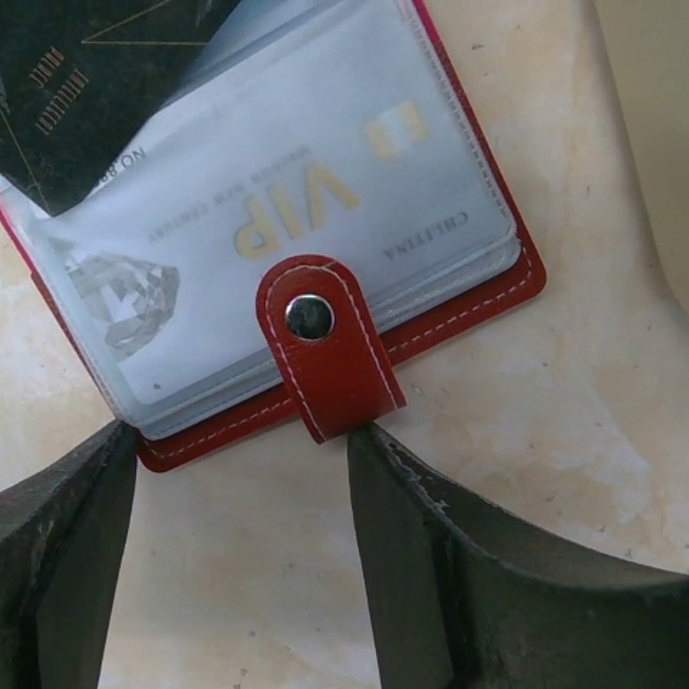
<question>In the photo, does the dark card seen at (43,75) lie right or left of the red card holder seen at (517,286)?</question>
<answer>left</answer>
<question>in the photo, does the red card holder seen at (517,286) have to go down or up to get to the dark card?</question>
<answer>up</answer>
